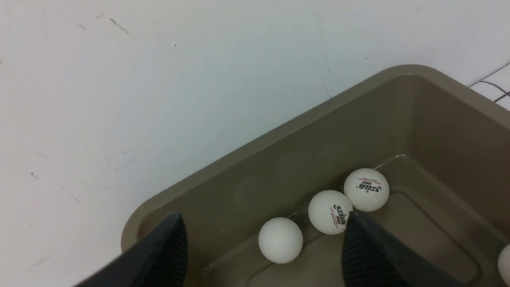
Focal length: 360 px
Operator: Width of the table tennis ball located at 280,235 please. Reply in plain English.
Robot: The breadth of the table tennis ball located at 280,235 is about 1.5in.
